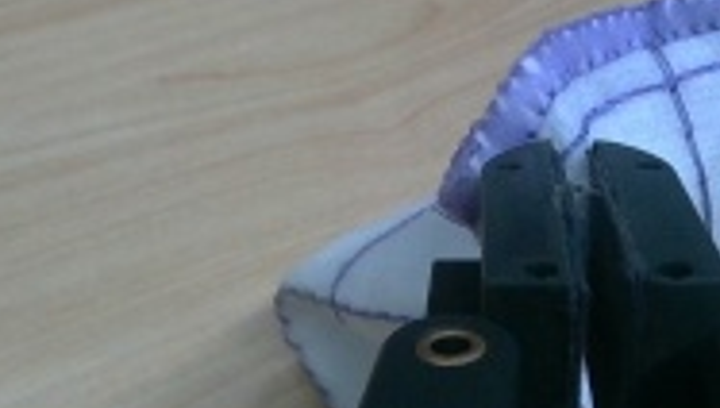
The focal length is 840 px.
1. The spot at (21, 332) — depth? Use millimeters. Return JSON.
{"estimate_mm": 194}
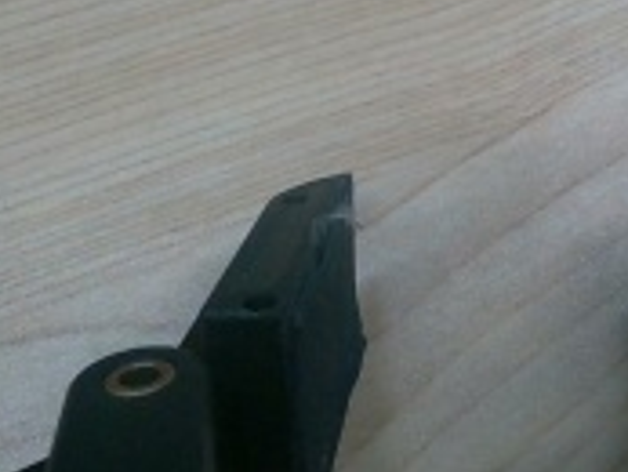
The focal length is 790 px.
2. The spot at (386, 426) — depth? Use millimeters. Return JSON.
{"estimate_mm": 102}
